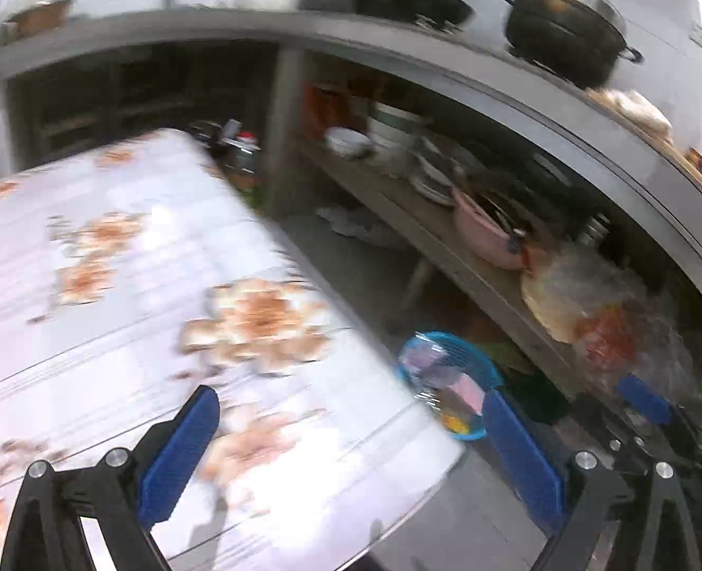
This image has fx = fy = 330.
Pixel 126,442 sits 0.176 m from the camera.
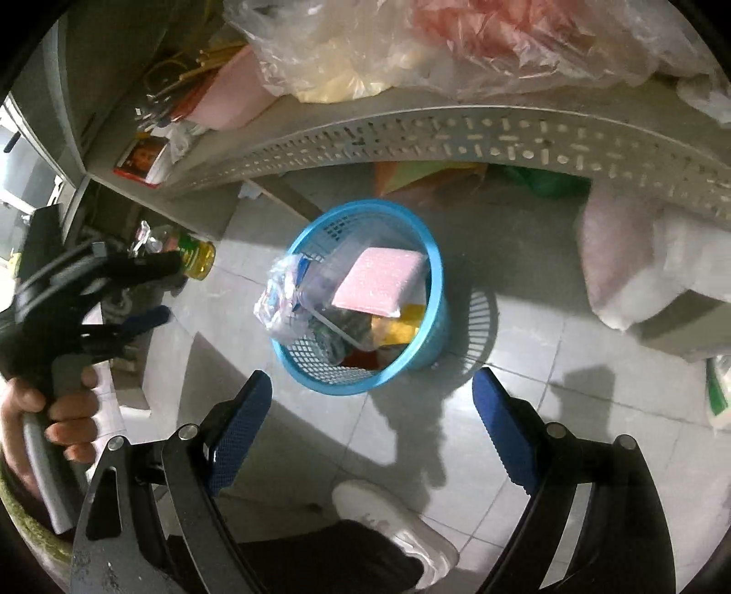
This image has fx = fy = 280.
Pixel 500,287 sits 0.440 m from the camera.
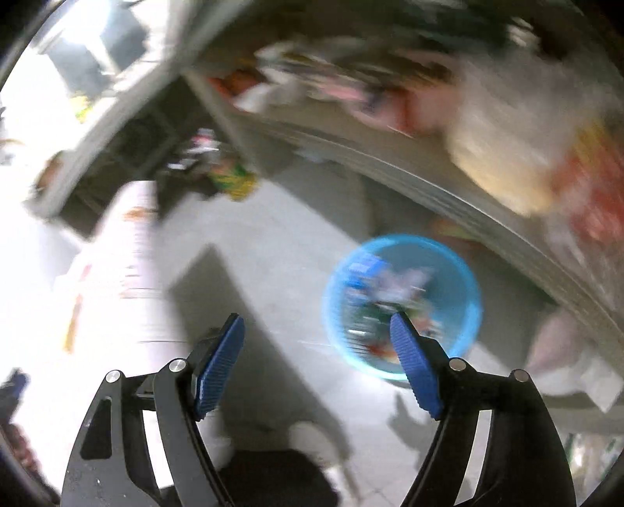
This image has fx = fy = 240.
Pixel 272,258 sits 0.835 m from the camera.
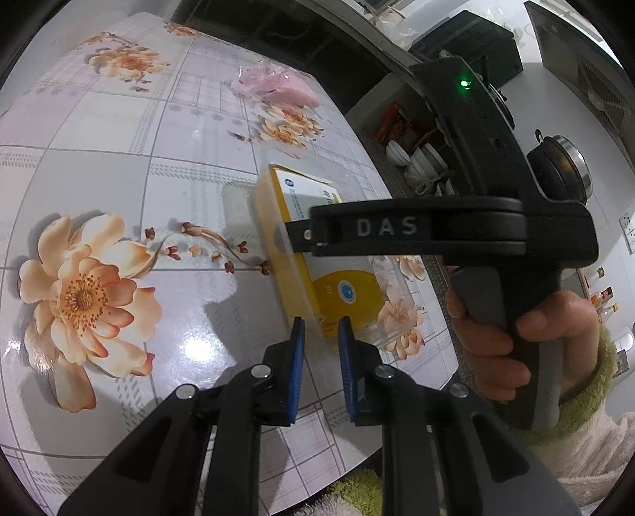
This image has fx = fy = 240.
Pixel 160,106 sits 0.172 m from the camera.
